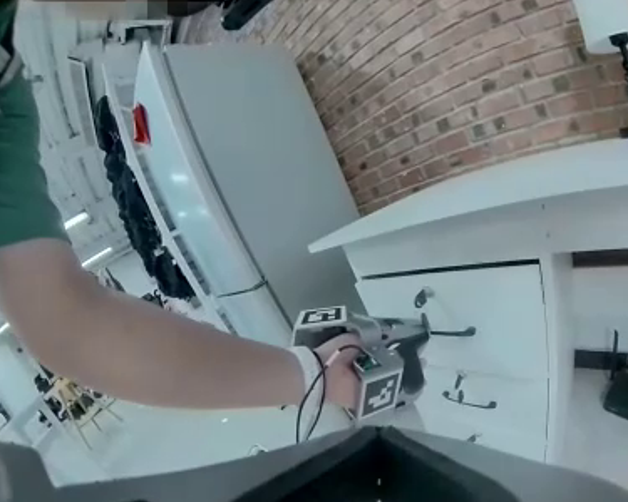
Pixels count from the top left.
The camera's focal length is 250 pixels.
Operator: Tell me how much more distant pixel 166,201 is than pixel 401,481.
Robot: 39.4 inches
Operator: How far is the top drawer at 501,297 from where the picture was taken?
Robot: 10.2 inches
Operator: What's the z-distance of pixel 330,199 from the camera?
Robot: 37.8 inches
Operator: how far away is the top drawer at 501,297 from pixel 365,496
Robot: 11.5 inches
